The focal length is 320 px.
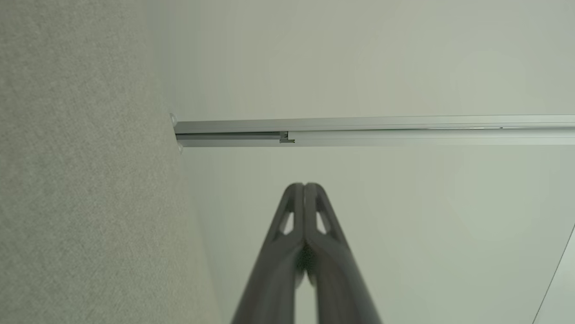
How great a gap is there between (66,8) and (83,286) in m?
0.183

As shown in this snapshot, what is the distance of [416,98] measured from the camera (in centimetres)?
61.8

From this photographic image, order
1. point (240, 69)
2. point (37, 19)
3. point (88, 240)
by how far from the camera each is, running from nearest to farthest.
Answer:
1. point (37, 19)
2. point (88, 240)
3. point (240, 69)

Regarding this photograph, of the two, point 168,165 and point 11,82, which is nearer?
point 11,82

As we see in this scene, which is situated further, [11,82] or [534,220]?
[534,220]

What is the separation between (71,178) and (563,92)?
789 mm

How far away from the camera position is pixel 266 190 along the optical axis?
0.728 metres

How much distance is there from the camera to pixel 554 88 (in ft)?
1.886

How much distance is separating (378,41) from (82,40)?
493 mm

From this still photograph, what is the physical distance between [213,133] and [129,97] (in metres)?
0.414

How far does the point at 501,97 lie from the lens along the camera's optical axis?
59.4 cm

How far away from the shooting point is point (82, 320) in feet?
0.691

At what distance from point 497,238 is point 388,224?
10.96 inches

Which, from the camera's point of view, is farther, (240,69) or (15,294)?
(240,69)

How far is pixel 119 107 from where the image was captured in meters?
0.267

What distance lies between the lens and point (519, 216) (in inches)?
27.72

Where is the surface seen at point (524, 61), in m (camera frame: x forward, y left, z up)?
(0.561, -0.448, 0.192)

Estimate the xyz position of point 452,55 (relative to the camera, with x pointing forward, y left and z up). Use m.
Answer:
(0.574, -0.309, 0.201)

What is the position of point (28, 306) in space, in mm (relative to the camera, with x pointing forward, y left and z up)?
(173, 140, -78)

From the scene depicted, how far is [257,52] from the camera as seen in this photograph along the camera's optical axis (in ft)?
2.008

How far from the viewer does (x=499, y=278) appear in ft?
2.555

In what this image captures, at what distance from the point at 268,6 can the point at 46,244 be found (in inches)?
20.47

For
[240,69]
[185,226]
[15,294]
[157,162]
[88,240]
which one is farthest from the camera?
[240,69]
